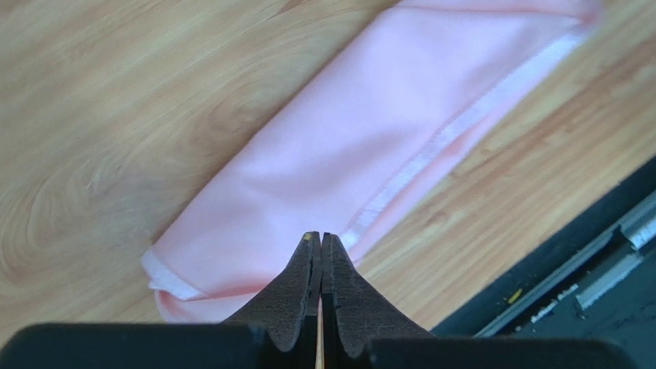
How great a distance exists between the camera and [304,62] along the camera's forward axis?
22.8 cm

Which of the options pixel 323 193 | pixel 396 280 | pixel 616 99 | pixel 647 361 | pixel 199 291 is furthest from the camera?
pixel 647 361

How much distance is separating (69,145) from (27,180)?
25 mm

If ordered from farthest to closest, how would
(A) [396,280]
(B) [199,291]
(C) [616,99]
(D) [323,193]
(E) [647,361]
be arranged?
(E) [647,361] → (C) [616,99] → (A) [396,280] → (D) [323,193] → (B) [199,291]

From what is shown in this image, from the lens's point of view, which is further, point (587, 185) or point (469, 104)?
point (587, 185)

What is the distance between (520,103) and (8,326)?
0.977 ft

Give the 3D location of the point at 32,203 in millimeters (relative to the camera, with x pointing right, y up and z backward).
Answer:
(-138, -9, -203)

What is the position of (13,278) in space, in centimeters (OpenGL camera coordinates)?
(-14.8, -4.4, -20.4)

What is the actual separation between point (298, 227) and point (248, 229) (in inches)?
0.96

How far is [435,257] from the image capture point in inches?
10.37

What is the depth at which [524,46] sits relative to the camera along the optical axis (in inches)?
9.13

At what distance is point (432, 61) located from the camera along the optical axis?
22.7 centimetres

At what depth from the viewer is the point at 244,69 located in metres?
0.221

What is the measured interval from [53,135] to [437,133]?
0.615 ft

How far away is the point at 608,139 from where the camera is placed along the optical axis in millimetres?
287

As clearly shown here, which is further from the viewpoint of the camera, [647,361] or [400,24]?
[647,361]

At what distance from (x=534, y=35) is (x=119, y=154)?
0.715 feet

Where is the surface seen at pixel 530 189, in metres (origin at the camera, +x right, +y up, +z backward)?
(0.126, -0.003, -0.275)

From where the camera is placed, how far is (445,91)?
232mm

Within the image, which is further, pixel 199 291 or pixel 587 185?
pixel 587 185

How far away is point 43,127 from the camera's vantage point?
20.0 cm

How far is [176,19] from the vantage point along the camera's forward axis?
210 millimetres

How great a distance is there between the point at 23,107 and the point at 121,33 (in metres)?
0.055
